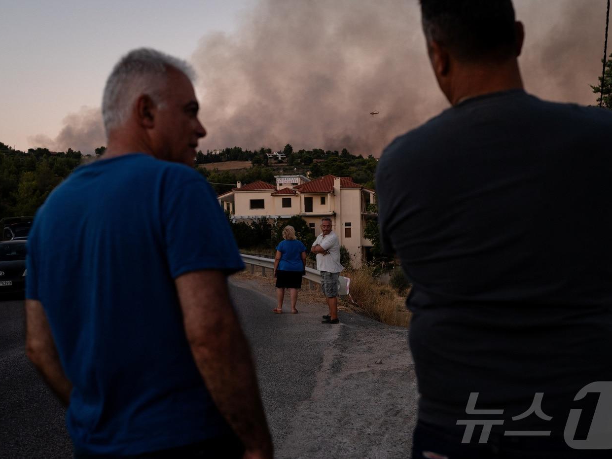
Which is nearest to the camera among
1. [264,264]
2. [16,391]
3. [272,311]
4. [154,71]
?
[154,71]

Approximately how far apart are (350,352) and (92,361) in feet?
23.5

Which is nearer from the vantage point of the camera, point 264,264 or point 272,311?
point 272,311

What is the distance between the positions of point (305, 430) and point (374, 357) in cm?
316

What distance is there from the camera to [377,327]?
11.6 metres

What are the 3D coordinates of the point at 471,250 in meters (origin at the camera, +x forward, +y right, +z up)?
(1.53, 0.40, -0.05)

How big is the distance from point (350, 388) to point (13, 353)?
5357 millimetres

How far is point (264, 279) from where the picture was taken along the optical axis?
21206mm

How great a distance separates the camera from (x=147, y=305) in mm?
1715

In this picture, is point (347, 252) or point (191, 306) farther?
point (347, 252)

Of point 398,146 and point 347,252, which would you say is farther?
point 347,252

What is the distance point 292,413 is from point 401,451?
1380 mm

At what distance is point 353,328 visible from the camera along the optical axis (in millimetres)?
11115

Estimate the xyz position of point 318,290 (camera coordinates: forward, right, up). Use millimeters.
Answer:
(17031, 333, -1637)

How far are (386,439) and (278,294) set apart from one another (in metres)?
8.59

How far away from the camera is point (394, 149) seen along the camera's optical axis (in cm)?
165

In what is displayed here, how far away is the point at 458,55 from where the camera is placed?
1725mm

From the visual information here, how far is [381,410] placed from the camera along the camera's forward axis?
556cm

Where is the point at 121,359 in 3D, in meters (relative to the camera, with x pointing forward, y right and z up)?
(1.72, -0.50, -0.35)

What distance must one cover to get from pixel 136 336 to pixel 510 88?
1.20 m

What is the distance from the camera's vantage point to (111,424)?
1.73 metres

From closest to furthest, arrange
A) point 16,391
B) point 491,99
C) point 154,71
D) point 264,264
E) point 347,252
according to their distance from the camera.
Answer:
point 491,99 → point 154,71 → point 16,391 → point 264,264 → point 347,252

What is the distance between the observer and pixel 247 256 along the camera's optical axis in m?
23.1
